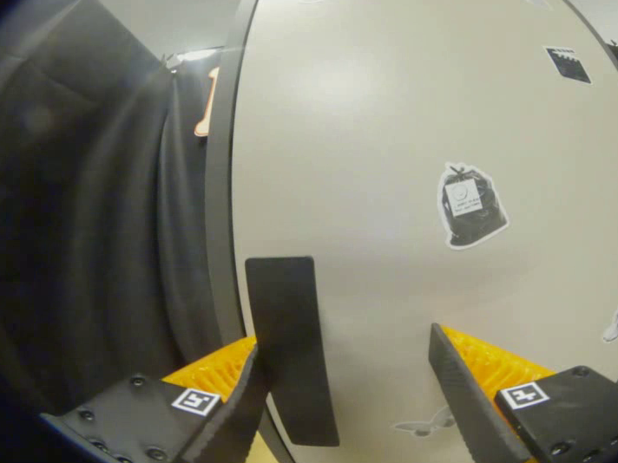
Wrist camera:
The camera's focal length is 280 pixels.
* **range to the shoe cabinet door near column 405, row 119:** 15.2 cm.
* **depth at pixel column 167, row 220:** 77.4 cm.
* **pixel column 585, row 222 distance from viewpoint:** 12.9 cm.
